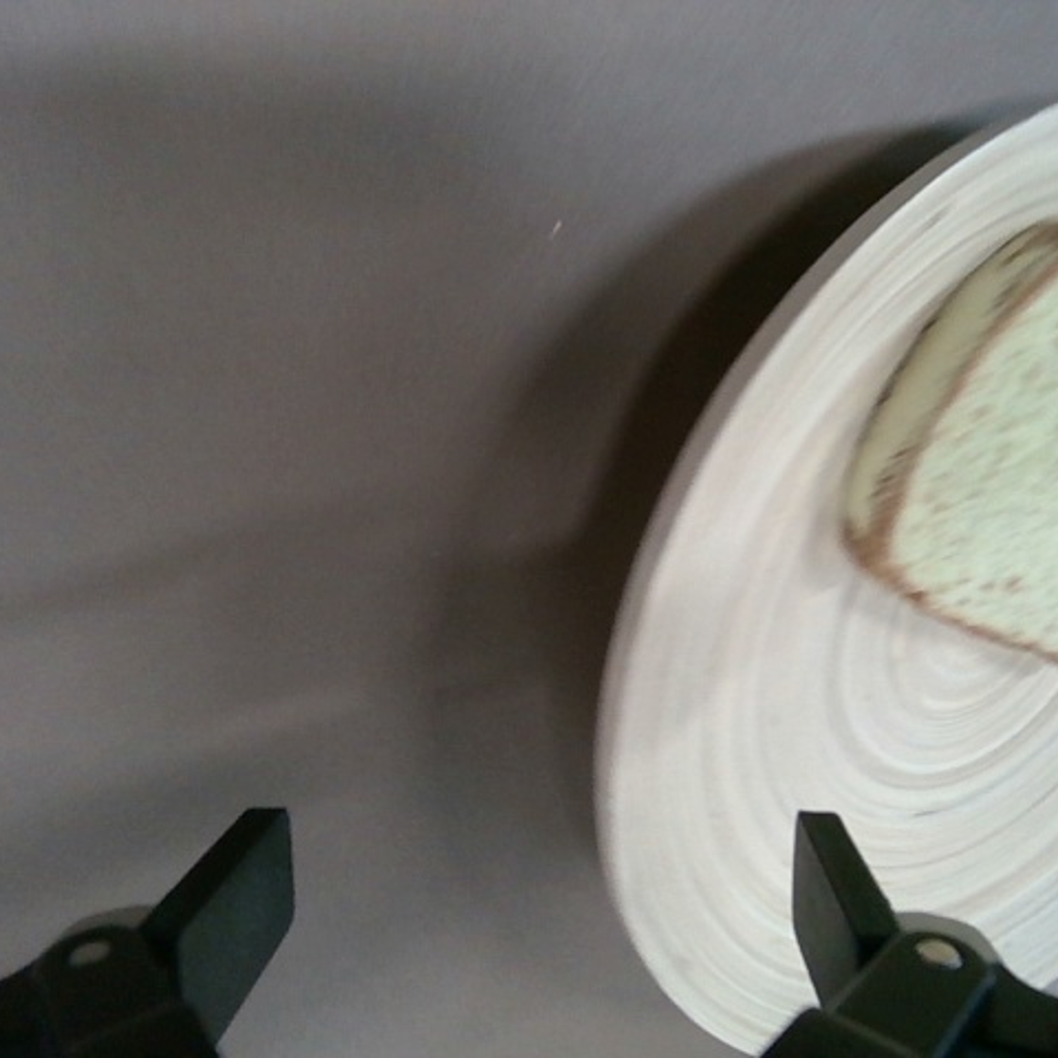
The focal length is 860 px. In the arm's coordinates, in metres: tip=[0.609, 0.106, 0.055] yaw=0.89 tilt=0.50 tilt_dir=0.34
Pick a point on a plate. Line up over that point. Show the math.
Plate: pixel (1021, 799)
Going straight down, the gripper lands at: (449, 710)
Offset right in the picture ≈ 0.198 m
Offset up in the picture ≈ -0.081 m
Picture right, in the arm's axes = (cos(yaw), sin(yaw)) = (cos(0.89), sin(0.89)) = (0.629, 0.777)
Picture up, in the arm's axes = (-sin(yaw), cos(yaw)) = (-0.777, 0.629)
Move = offset right × picture right + offset up × picture up = 0.198 × (0.629, 0.777) + (-0.081) × (-0.777, 0.629) = (0.187, 0.103) m
New position = tip + move = (0.609, 0.106) + (0.187, 0.103) = (0.796, 0.209) m
Distance to move = √(0.187² + 0.103²) = 0.213 m
Lined up to begin with (within 0.02 m)? 0.213 ≥ 0.02, so no
